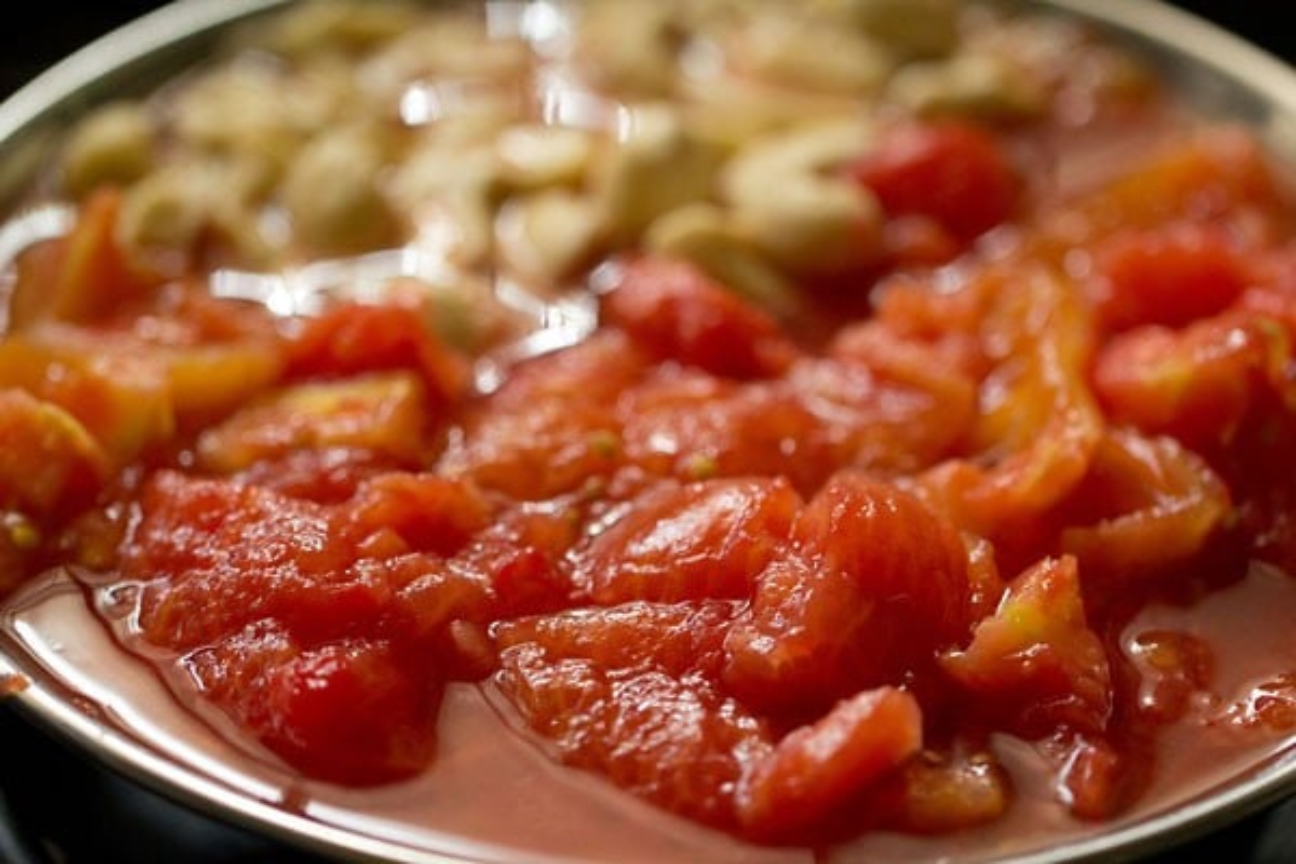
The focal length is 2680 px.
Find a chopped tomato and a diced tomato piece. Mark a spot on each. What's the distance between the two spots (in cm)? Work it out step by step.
Chopped tomato: at (690, 543), depth ≈ 35.5 cm
Diced tomato piece: at (640, 729), depth ≈ 33.5 cm
Gap in the image plane ≈ 2.3 cm
Depth gap = 35.5 - 33.5 = 2.0 cm
Distance = √(gap in the image plane² + depth gap²) = √(2.3² + 2.0²) = 3.0 cm
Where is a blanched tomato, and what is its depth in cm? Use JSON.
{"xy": [942, 176], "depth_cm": 45.2}
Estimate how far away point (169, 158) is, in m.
0.458
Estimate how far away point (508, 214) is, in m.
0.449
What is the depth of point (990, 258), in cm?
44.7
